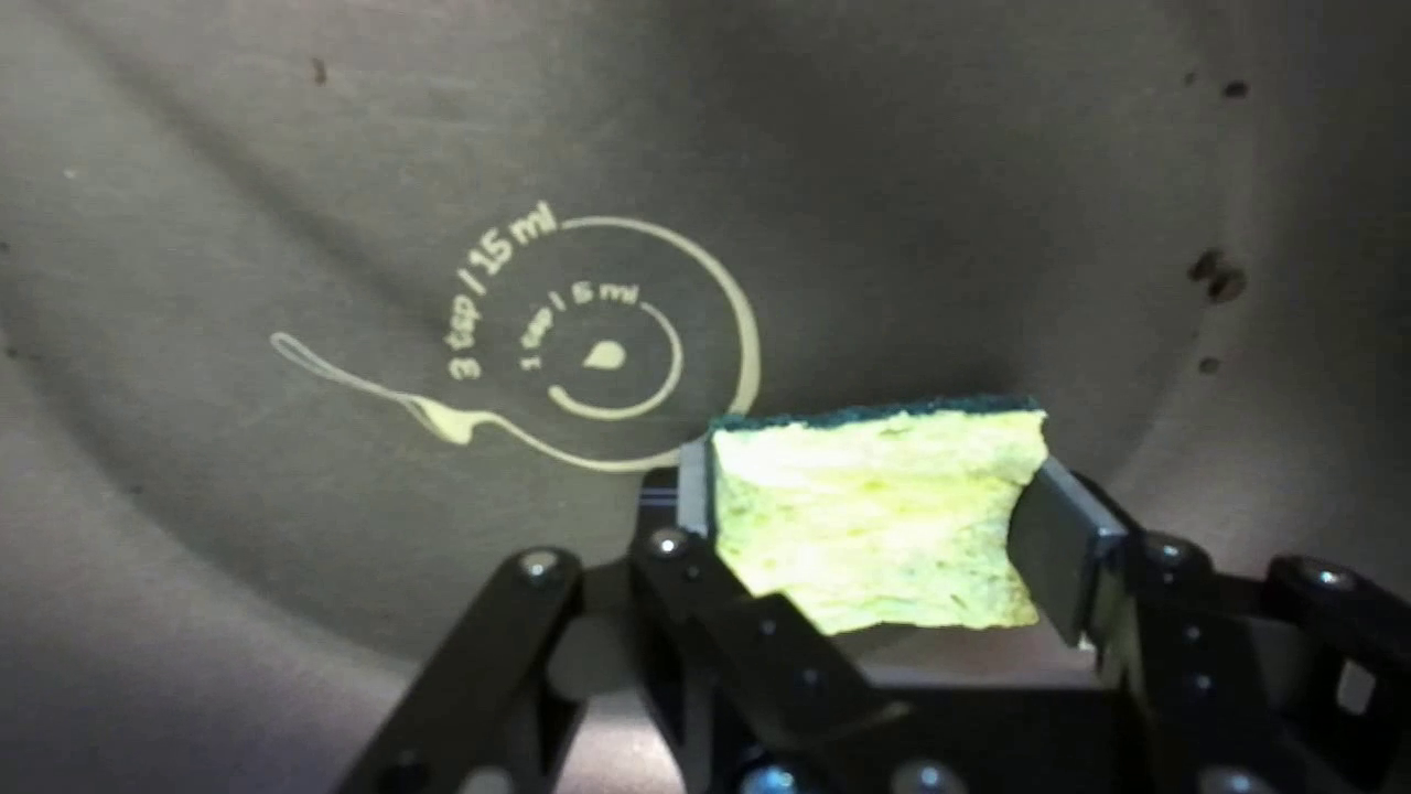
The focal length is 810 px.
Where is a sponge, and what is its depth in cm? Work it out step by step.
Position in the image: (876, 511)
Edge pixels: (876, 411), (885, 623)
Size in pixels = √((885 − 876)² + (623 − 411)²) = 212 px
True size ≈ 4.3 cm
Depth = focal length × true size ÷ size in pixels = 810 × 4.3 ÷ 212 = 16.4 cm
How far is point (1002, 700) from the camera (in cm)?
9.4
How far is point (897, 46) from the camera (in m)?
0.123
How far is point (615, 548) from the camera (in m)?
0.188
